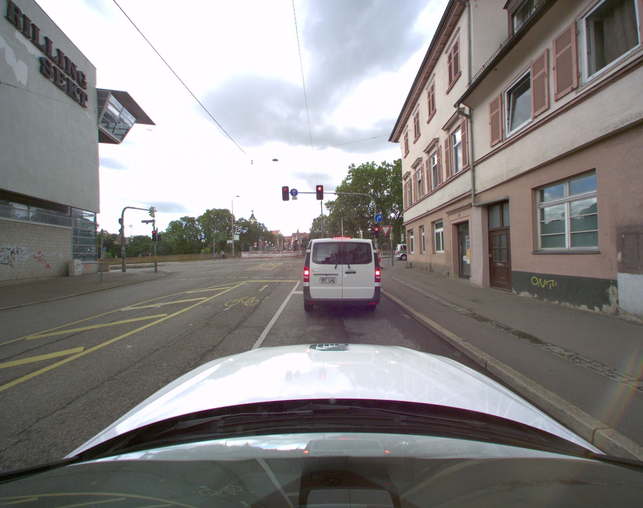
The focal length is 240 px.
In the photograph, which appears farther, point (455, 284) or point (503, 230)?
point (455, 284)

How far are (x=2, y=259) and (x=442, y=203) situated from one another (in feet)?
75.3

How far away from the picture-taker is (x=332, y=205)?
4478cm

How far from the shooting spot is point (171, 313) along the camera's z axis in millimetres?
6037

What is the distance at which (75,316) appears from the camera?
603 centimetres

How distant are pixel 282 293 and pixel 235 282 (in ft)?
12.7

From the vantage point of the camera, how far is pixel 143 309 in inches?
259

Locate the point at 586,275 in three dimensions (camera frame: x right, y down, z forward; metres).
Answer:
(5.88, 0.50, 5.42)

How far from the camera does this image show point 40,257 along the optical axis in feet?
47.8

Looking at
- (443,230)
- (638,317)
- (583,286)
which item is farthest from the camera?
(443,230)

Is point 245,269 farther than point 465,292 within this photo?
Yes

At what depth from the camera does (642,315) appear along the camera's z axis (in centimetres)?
446

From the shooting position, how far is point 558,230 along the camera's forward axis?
247 inches

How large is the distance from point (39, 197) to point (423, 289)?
2055 cm

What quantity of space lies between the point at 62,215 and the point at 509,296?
25.3 m

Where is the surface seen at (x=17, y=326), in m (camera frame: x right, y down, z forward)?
(-6.93, 1.63, 5.40)

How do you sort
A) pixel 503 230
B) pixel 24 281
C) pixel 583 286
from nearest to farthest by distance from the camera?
pixel 583 286, pixel 503 230, pixel 24 281

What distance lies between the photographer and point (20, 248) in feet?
44.1

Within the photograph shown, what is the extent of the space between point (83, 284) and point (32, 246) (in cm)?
498

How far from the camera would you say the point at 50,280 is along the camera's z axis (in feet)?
47.6

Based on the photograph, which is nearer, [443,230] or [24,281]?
[443,230]

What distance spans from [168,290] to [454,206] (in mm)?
12845

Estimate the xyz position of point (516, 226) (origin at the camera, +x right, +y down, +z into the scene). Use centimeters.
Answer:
(583, -80, 737)
